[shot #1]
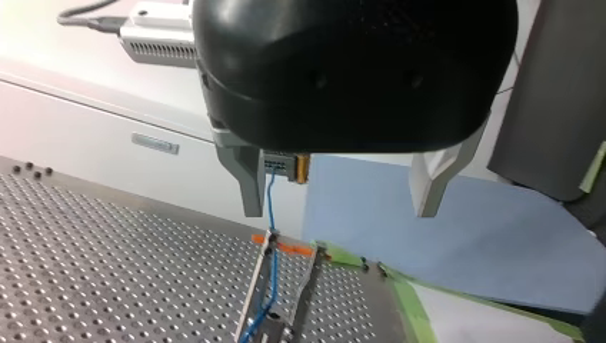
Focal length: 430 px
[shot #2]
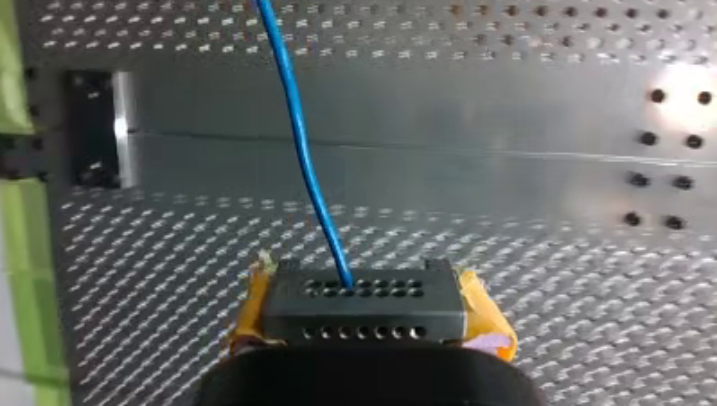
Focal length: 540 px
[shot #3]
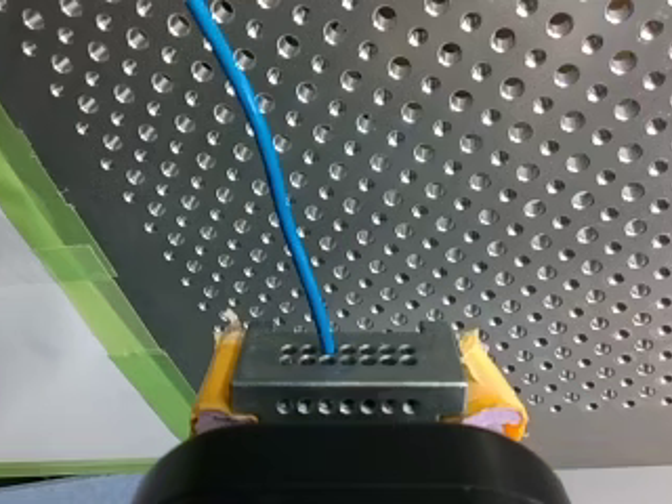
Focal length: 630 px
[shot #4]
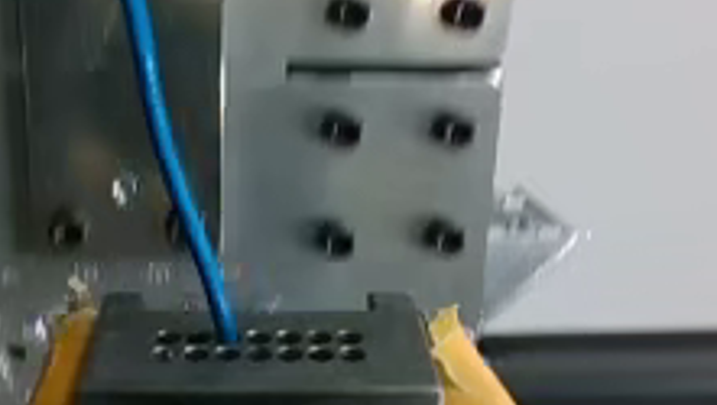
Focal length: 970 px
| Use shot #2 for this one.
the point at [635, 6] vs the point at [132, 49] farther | point at [132, 49] |
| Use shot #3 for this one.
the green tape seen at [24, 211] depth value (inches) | 13.5 |
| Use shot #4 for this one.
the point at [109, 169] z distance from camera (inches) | 9.7 |
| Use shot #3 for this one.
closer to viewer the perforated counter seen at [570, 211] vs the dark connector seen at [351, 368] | dark connector |
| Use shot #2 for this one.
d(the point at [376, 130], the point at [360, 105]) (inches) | 0.9 |
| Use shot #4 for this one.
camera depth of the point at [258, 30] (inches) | 9.7 |
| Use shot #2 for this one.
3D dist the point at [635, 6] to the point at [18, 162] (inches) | 20.4 |
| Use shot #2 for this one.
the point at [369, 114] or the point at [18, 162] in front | point at [369, 114] |
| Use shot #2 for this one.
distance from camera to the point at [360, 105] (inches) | 16.6 |
